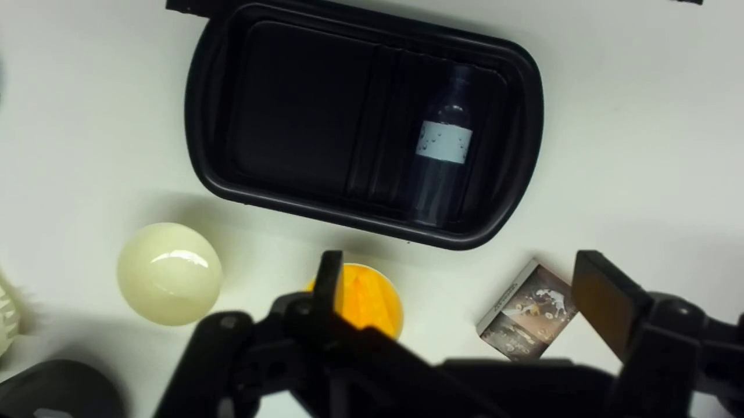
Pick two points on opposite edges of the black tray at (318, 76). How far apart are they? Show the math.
Real size ≈ 25.6 cm
Opposite edges: (187, 81), (535, 157)
Apparent size = √((535 - 187)² + (157 - 81)²) = 356 px
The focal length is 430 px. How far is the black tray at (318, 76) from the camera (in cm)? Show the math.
Depth = focal length × real size / apparent size = 430 × 25.6 / 356 = 30.9 cm
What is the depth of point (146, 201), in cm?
35.4
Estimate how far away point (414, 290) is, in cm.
36.0
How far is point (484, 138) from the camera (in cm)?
32.4
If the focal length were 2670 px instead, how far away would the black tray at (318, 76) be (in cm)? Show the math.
Depth = focal length × real size / apparent size = 2670 × 25.6 / 356 = 192.0 cm
